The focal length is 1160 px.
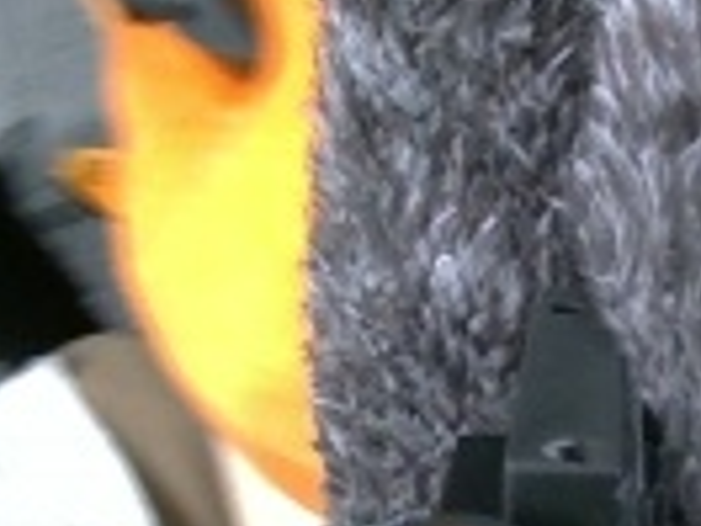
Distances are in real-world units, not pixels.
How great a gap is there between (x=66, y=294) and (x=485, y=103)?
0.519m

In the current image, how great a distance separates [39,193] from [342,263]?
58.36 inches

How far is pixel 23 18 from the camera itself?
177.9 centimetres

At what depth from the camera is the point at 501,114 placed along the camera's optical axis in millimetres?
86

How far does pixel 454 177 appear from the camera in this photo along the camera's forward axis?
0.088 meters

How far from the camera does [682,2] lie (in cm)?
7.4

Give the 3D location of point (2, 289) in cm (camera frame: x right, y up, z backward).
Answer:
(-14.9, -1.2, -56.0)

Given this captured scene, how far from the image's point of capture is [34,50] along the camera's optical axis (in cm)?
171.6

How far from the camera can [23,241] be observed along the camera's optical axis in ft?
1.828

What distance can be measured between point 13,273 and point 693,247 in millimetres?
511

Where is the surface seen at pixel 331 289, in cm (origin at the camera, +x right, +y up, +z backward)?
(-0.1, -0.2, -9.4)

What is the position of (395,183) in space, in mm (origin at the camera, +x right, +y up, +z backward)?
(4, 6, -89)

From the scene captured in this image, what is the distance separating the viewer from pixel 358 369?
9.5 centimetres

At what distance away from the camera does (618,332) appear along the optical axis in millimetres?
84

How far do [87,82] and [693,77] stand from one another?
1591 mm

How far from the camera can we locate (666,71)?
7.6 cm
